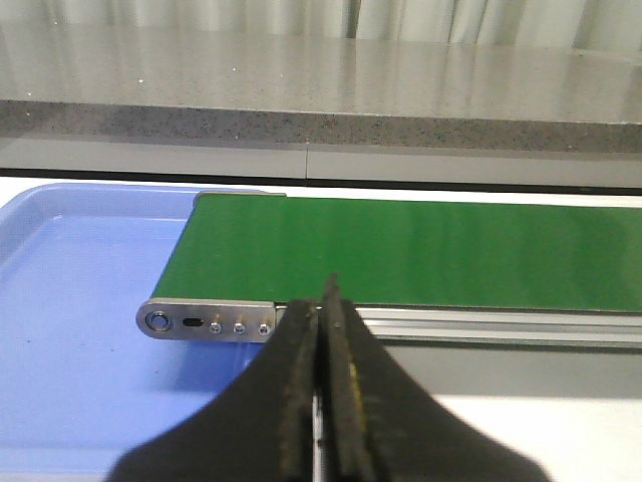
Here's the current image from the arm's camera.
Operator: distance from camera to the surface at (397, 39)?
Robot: 1.163 meters
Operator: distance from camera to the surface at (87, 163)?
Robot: 0.610 meters
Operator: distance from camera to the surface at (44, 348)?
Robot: 0.349 meters
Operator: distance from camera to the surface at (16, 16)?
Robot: 1.048 meters
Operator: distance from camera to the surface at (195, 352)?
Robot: 0.352 meters
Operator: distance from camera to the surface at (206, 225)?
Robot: 0.384 meters
